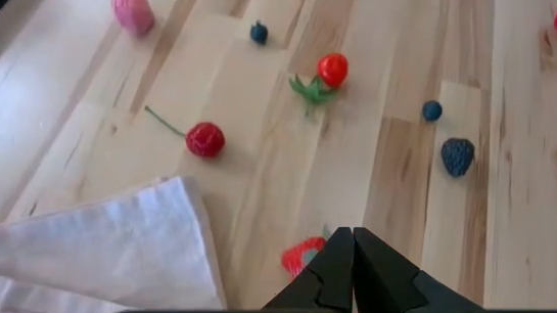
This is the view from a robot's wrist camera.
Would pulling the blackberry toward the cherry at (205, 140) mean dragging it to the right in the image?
No
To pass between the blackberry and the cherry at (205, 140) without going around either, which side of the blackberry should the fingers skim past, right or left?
Left
